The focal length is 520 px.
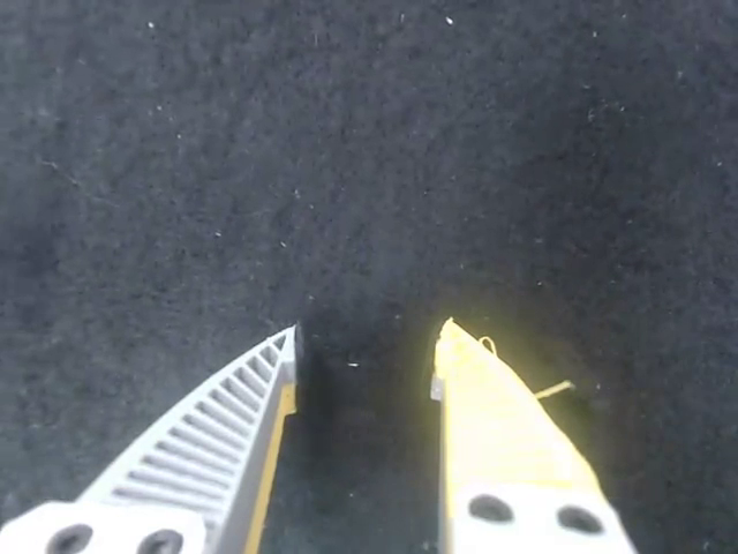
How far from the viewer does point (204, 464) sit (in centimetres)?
8.3

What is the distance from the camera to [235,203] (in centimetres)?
12.9

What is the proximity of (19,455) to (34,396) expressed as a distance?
0.014m

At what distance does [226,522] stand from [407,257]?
3.03 inches

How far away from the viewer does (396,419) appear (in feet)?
0.431

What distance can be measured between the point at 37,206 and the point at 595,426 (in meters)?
0.148

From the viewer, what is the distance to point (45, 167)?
12.5 cm

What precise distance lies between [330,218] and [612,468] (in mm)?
97

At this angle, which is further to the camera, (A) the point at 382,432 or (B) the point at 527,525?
(A) the point at 382,432

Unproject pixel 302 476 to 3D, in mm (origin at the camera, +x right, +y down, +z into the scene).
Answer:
(-13, 51, 129)

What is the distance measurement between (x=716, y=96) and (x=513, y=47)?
58 mm

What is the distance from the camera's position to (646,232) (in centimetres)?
13.9

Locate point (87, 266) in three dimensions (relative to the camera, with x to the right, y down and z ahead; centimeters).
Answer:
(-6.4, -0.1, 12.5)

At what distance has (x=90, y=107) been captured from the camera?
12.6 cm

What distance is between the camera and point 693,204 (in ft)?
0.460

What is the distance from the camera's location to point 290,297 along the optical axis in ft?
0.426

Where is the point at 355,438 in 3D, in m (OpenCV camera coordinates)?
(0.000, 0.042, 0.130)

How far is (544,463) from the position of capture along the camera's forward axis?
0.266 feet

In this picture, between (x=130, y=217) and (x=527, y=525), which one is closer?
(x=527, y=525)

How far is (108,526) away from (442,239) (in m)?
0.094
